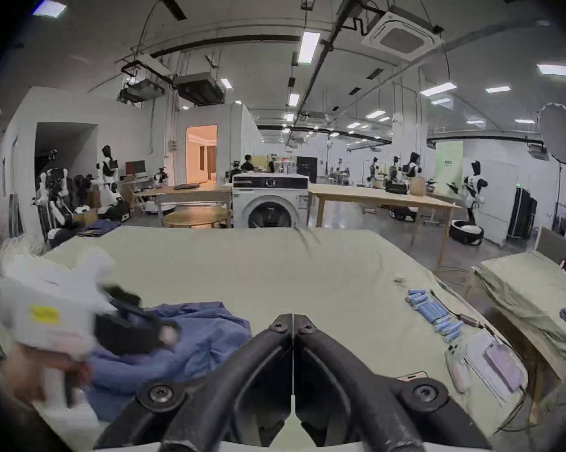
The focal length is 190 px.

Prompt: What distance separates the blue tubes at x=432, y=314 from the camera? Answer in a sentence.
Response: The distance from the camera to the blue tubes at x=432, y=314 is 0.38 m.

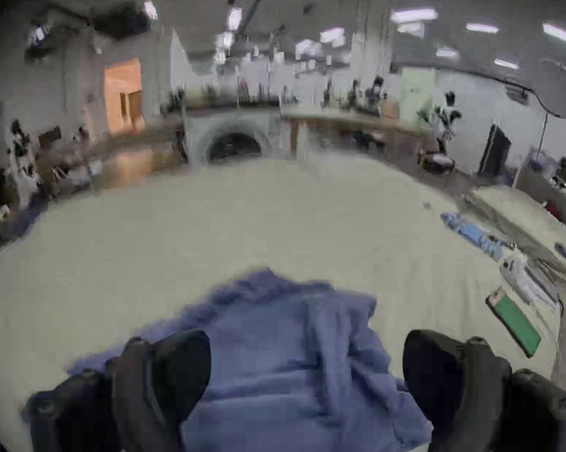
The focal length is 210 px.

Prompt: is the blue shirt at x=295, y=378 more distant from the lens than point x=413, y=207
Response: no

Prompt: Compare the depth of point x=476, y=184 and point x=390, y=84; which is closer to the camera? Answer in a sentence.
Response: Of point x=476, y=184 and point x=390, y=84, nearest the camera position is point x=476, y=184.

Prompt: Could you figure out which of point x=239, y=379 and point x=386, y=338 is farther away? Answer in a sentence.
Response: For point x=239, y=379 versus point x=386, y=338, the deeper object is point x=386, y=338.

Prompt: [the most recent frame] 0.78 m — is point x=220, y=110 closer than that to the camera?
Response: no

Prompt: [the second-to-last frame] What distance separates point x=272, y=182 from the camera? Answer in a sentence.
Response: The distance from the camera to point x=272, y=182 is 1.40 m.

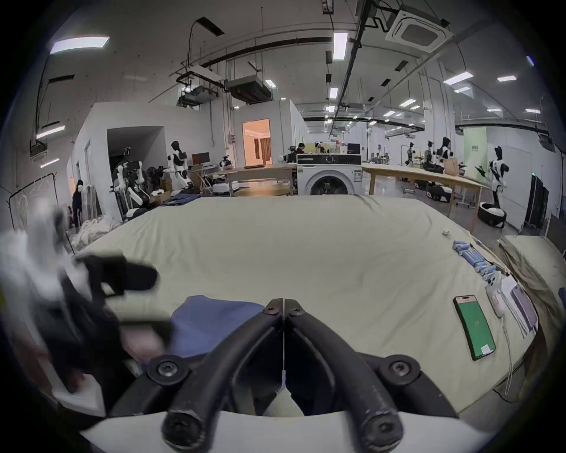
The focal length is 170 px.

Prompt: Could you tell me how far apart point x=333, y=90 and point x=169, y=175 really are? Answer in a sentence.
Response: Measured in 3D, the distance from point x=333, y=90 to point x=169, y=175 is 6.63 m.

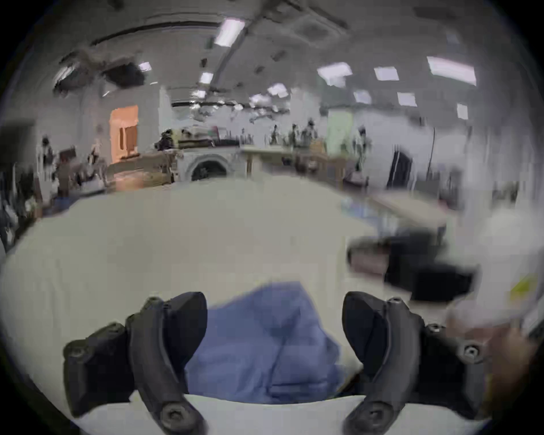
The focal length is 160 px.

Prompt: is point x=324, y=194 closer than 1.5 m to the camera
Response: yes

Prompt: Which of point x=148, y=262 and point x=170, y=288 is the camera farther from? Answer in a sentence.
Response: Of point x=148, y=262 and point x=170, y=288, the one with the larger depth is point x=148, y=262.

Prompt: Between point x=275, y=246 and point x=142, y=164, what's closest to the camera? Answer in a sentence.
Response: Comparing point x=275, y=246 and point x=142, y=164, the smaller distance from the camera belongs to point x=275, y=246.

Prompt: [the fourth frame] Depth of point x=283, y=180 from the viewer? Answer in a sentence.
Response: Point x=283, y=180 lies at roughly 1.17 m from the camera.

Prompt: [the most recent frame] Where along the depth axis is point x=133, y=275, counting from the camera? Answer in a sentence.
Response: From the lens, point x=133, y=275 is about 0.26 m away.

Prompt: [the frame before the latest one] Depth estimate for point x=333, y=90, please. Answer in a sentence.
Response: Relative to the camera, point x=333, y=90 sits at a depth of 4.92 m.

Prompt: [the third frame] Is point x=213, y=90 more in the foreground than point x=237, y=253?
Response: no

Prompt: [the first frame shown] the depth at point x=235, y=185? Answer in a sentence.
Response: Measured from the camera, point x=235, y=185 is 1.40 m away.

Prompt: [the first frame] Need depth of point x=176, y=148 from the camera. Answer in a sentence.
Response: In camera coordinates, point x=176, y=148 has a depth of 5.52 m.

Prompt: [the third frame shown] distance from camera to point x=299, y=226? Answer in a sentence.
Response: Seen from the camera, point x=299, y=226 lies at a depth of 0.63 m.

